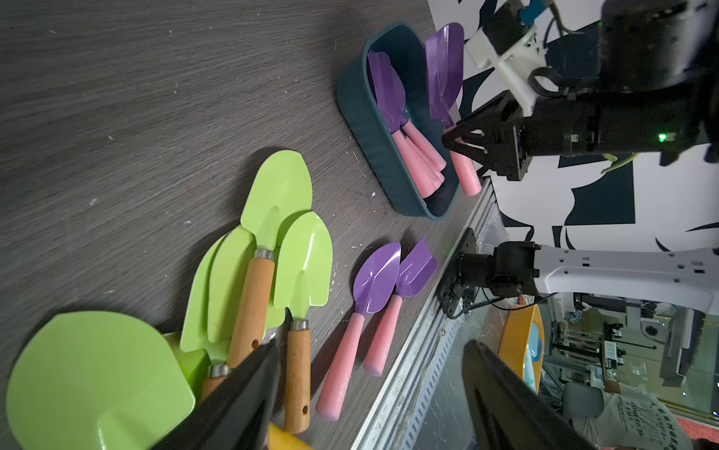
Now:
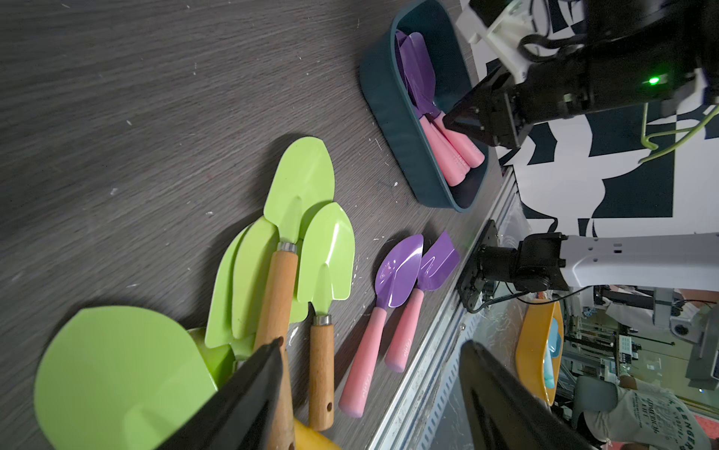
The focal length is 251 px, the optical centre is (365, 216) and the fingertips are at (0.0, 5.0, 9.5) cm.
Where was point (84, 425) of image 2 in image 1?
[58, 429]
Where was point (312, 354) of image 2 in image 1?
[288, 359]
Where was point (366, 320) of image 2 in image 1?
[345, 325]
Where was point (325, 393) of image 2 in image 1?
[301, 396]
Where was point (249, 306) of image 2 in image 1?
[225, 311]
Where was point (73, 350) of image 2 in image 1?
[48, 355]
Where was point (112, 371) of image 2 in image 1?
[86, 375]
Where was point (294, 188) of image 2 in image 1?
[271, 198]
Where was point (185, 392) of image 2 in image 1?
[161, 397]
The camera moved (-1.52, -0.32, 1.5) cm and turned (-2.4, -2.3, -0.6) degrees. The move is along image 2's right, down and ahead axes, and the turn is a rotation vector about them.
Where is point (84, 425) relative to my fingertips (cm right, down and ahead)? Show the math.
Same point in image 1: (58, 429)
Lens distortion: small
Without the rotation = (58, 429) rotated by (2.4, 2.3, 0.6) degrees = (89, 400)
Parallax in y = 400 - 425 = -25 px
Pixels from centre = 400 - 216 = 184 px
Depth = (focal length * move down - pixels from centre * move ahead) / parallax = (251 * (-0.32) - 184 * 1.5) / (-25) = (-80.32 - 276) / (-25) = -356.32 / (-25) = 14.3 cm
Right of the camera ~ -16.0 cm
Down from the camera ~ 11.1 cm
Offset = (right, down, depth) - fingertips = (-16.0, 11.1, 14.3) - (0.0, 5.0, 9.5) = (-16.0, 6.1, 4.8) cm
Between the fingers? no
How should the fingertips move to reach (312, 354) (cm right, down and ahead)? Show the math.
Same point in image 1: (288, 359)
Lens distortion: small
Without the rotation = (288, 359) rotated by (2.4, 2.3, 0.6) degrees = (299, 343)
Parallax in x = 299 - 312 = -13 px
Pixels from centre = 299 - 365 = -66 px
Depth = (focal length * move right - pixels from centre * move ahead) / parallax = (251 * (-1.52) - (-66) * 1.5) / (-13) = (-381.52 - (-99)) / (-13) = -282.52 / (-13) = 21.7 cm
Right of the camera ~ -4.6 cm
Down from the camera ~ 11.1 cm
Offset = (right, down, depth) - fingertips = (-4.6, 11.1, 21.7) - (0.0, 5.0, 9.5) = (-4.6, 6.1, 12.2) cm
Between the fingers? no
